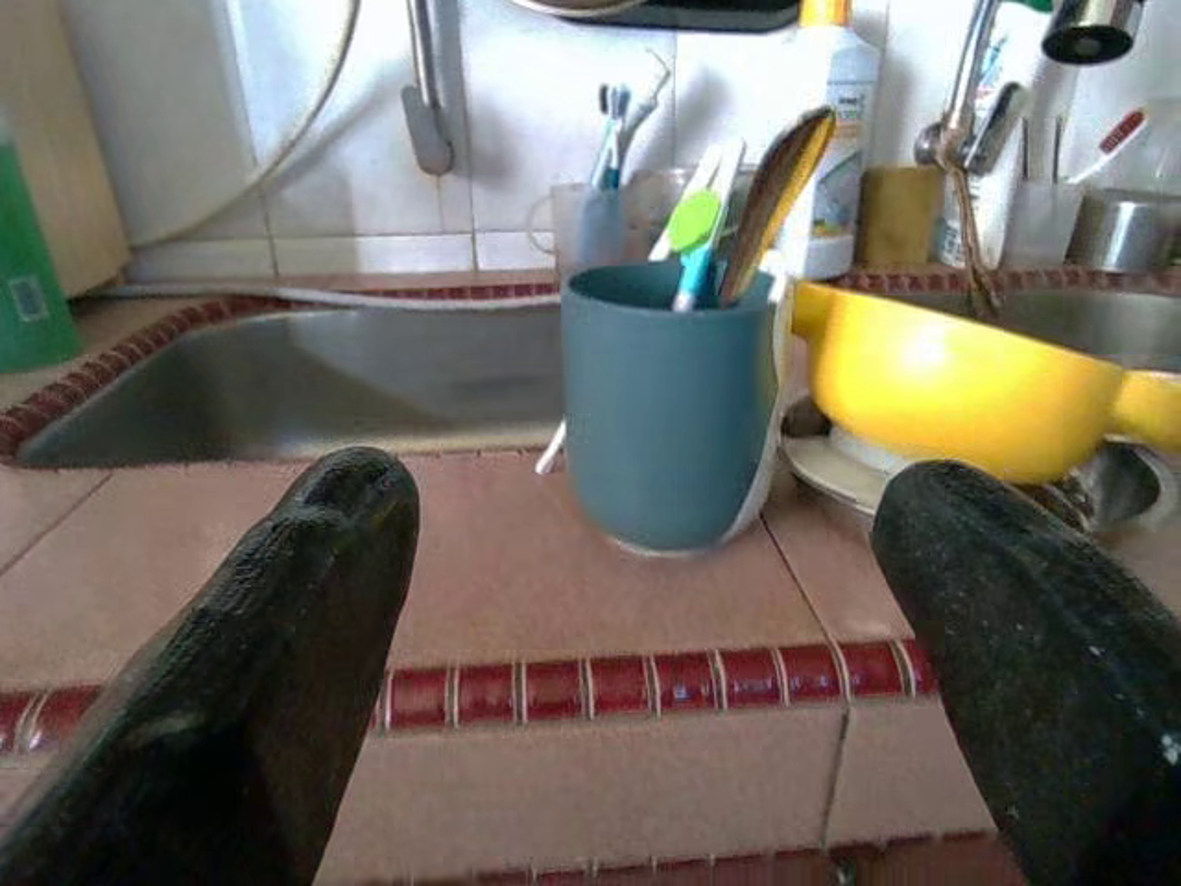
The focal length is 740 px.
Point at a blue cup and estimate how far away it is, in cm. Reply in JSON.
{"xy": [668, 405], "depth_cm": 24.4}
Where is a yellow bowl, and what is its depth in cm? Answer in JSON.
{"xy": [960, 379], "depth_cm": 24.0}
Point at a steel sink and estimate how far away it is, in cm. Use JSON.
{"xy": [296, 379], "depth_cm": 66.5}
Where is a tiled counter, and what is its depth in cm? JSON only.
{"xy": [499, 556], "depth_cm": 28.3}
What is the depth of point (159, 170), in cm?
67.2
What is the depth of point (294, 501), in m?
0.083
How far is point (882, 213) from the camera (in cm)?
71.8
